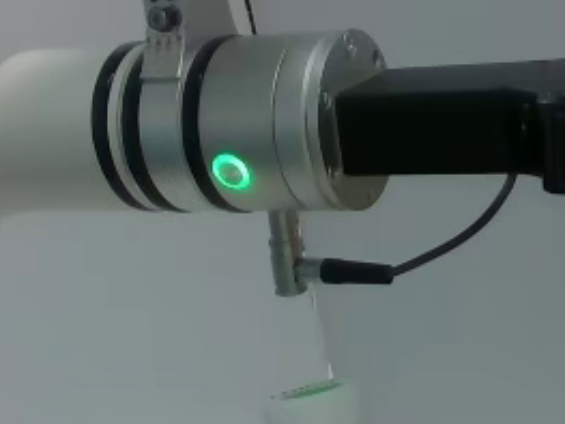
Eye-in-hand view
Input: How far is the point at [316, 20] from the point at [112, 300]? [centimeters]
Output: 25.2
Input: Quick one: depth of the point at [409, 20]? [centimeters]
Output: 85.4
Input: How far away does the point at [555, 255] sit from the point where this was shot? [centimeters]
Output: 77.5
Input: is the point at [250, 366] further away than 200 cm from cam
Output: no
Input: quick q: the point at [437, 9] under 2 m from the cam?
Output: yes
